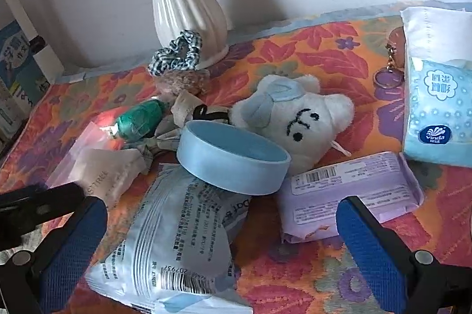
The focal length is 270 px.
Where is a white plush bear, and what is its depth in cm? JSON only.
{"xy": [299, 115], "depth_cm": 18.0}
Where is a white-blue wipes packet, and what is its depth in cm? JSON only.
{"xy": [172, 239], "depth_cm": 11.2}
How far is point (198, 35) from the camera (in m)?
0.303
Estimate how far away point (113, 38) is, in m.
0.495
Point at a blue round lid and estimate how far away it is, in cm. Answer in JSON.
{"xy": [233, 160], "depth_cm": 13.3}
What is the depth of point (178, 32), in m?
0.311
